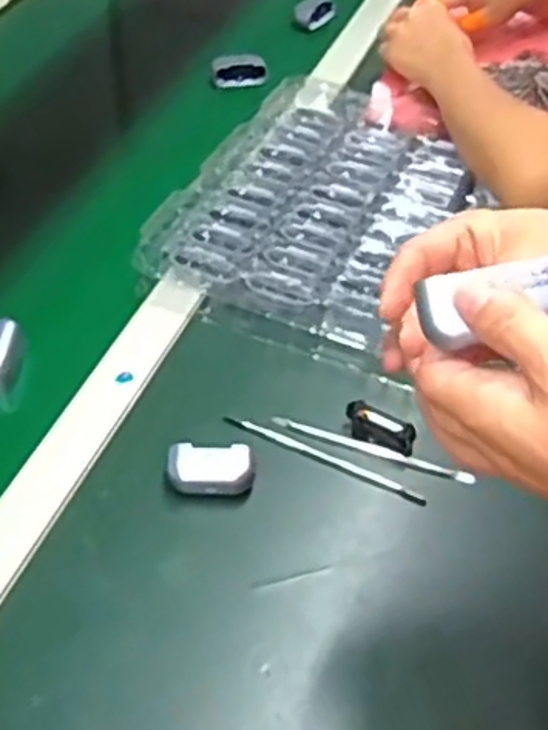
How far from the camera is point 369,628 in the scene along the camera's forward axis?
0.55 metres

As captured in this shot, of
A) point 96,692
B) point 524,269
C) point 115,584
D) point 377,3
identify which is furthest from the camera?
point 377,3

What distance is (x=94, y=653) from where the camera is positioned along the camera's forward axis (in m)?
0.52

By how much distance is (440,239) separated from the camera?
45.3cm

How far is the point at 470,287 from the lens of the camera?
0.35 meters

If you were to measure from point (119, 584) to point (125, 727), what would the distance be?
3.85 inches

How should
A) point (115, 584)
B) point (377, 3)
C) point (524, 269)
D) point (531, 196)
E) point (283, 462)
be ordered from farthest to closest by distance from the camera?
point (377, 3) > point (531, 196) > point (283, 462) > point (115, 584) > point (524, 269)

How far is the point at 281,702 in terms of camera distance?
51.1 centimetres

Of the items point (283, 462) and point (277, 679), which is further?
point (283, 462)

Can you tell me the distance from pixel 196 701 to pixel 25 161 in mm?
1128

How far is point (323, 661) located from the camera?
0.54 m

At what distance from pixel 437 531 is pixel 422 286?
0.903ft

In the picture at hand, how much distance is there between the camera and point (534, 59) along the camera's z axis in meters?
1.09

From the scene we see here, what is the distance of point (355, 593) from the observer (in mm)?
569

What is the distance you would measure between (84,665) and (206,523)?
13.0 cm

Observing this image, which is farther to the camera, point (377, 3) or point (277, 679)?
point (377, 3)

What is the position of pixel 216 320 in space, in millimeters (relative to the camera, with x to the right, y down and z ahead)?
(-47, -35, 729)

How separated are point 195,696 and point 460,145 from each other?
578mm

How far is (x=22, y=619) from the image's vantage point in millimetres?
530

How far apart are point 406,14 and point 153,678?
757 mm

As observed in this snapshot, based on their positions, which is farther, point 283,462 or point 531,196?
point 531,196

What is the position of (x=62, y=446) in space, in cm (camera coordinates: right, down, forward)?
(-15.2, 5.9, 63.0)

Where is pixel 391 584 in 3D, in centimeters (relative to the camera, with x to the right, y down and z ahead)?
(7.7, 14.5, 57.5)
